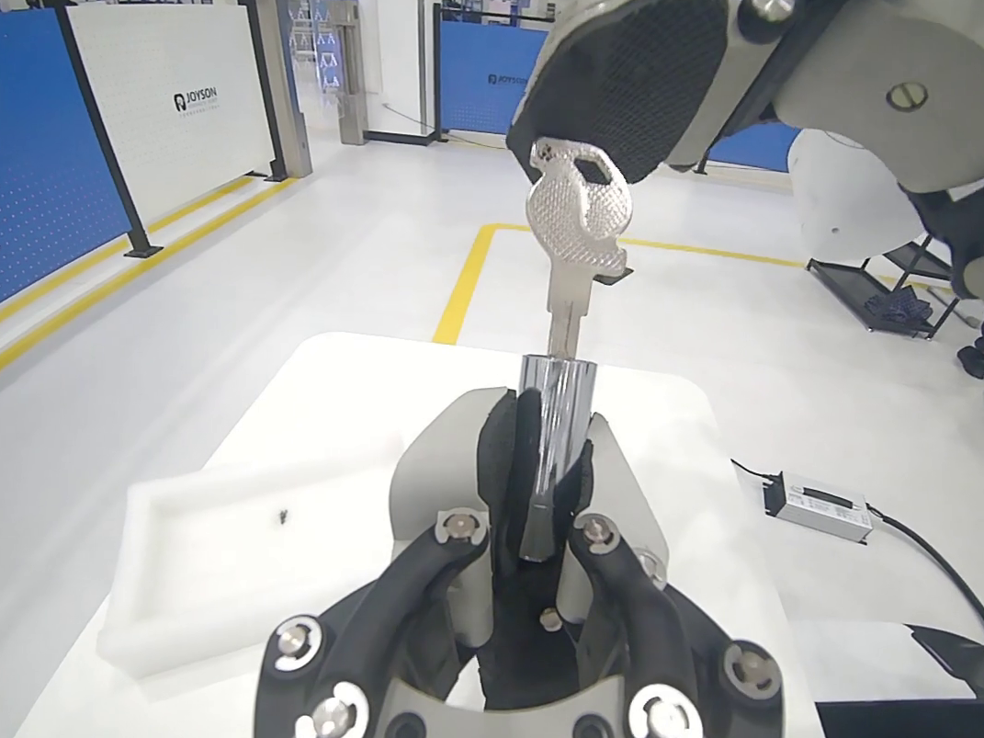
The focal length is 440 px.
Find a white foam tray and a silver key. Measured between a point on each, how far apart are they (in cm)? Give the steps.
White foam tray: pixel (213, 568), depth ≈ 37.0 cm
Silver key: pixel (577, 217), depth ≈ 9.8 cm
Gap across the image ≈ 31.6 cm
Depth gap = 37.0 − 9.8 = 27.2 cm
Distance = √(gap across the image² + depth gap²) = √(31.6² + 27.2²) = 41.7 cm
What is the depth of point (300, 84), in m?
4.179
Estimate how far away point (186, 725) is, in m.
0.294
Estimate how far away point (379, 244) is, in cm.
254.6
